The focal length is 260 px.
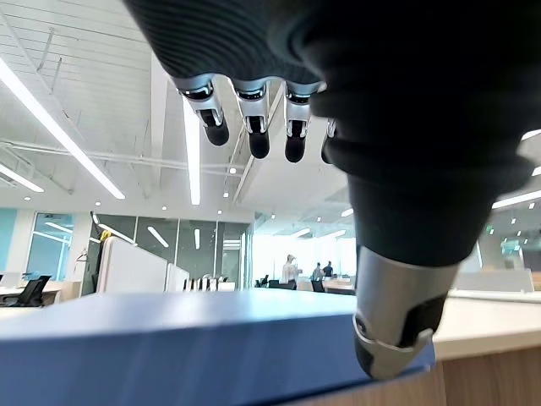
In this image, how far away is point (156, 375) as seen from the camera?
0.354ft

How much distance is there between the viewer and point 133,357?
0.105 m

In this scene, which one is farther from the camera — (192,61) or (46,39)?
(46,39)

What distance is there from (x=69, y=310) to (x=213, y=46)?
16.7 centimetres

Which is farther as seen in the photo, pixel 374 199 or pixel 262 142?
pixel 262 142

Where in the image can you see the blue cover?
(169,348)

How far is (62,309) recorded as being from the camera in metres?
0.161

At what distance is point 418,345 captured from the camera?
0.078m

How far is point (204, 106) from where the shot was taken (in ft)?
0.453

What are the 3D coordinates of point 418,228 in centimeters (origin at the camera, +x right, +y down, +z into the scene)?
(3.3, 0.3, 6.2)

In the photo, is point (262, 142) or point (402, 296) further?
point (262, 142)

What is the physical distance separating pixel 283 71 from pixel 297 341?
0.395 ft

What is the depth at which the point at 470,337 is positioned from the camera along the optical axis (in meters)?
0.276

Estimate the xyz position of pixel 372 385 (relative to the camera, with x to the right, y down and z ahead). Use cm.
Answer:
(5.8, 10.1, 16.0)

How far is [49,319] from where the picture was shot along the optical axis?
0.127 m

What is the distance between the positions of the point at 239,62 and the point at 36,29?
2.763m

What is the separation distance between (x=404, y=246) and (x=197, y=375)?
4.00 inches

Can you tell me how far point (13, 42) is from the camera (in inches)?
75.80
